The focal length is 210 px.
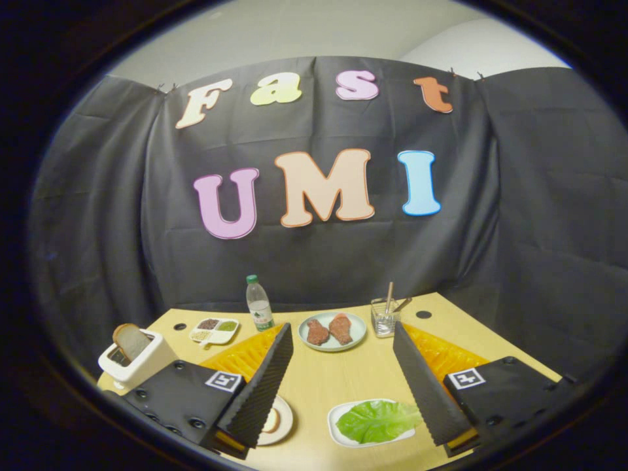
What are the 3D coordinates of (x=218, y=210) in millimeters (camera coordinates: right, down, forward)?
(-407, -119, 839)

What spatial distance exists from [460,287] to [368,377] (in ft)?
2.43

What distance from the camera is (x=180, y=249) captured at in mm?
861

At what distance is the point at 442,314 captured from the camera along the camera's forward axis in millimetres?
618

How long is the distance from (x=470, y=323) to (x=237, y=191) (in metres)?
1.03

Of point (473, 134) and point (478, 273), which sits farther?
point (478, 273)

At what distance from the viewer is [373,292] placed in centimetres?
85.5

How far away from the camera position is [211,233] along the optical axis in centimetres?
85.4

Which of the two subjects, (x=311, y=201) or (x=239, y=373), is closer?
(x=239, y=373)

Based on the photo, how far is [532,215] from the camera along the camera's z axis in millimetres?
531

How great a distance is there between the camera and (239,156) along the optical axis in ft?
2.64

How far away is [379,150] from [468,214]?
495 mm

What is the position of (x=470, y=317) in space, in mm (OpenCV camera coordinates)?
(532, 329, 547)

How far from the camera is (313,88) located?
752 millimetres

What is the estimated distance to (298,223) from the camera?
830 mm

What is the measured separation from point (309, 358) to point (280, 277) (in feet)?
1.42
